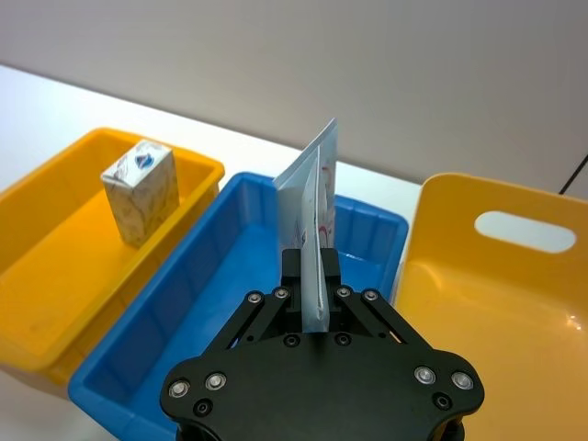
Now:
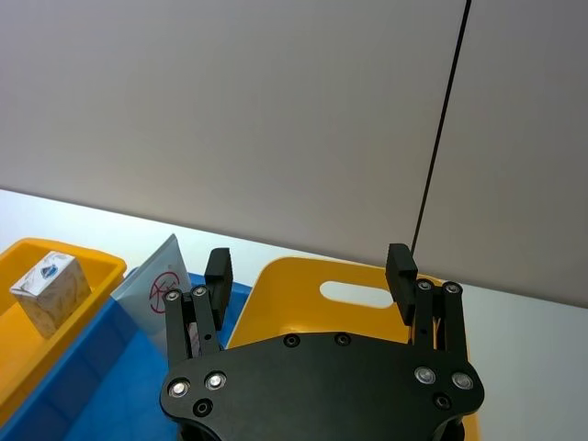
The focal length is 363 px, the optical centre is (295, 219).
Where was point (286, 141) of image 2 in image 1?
[444, 30]
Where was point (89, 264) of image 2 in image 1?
[181, 163]
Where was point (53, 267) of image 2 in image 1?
[149, 157]
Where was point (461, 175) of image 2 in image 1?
out of view
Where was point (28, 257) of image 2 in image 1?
[105, 151]
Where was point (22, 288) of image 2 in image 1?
[115, 177]
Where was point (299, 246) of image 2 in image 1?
[411, 176]
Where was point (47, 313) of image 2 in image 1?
[139, 212]
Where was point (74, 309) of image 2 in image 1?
[163, 213]
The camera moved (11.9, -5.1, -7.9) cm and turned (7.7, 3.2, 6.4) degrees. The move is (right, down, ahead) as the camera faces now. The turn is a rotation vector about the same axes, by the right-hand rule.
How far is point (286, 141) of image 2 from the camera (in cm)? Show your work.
Same point in image 1: (444, 30)
Lens distortion: small
Without the rotation = (444, 30) rotated by (-7.7, -3.2, -6.4) degrees = (395, 78)
Disparity in x = 395 - 286 = 109 px
Pixels from centre = 395 - 295 = 100 px
Depth = (focal length · move right - pixels from centre · move ahead) / disparity = (363 · 11.9 - 100 · (-7.9)) / 109 = (4319.7 - (-790)) / 109 = 5109.7 / 109 = 46.9 cm
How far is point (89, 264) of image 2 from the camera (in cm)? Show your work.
Same point in image 1: (181, 163)
Lens distortion: small
Without the rotation = (181, 163) rotated by (-7.7, -3.2, -6.4) degrees = (157, 226)
Disparity in x = 157 - 89 = 68 px
Pixels from centre = 157 - 295 = -138 px
Depth = (focal length · move right - pixels from centre · move ahead) / disparity = (363 · 11.9 - (-138) · (-7.9)) / 68 = (4319.7 - 1090.2) / 68 = 3229.5 / 68 = 47.5 cm
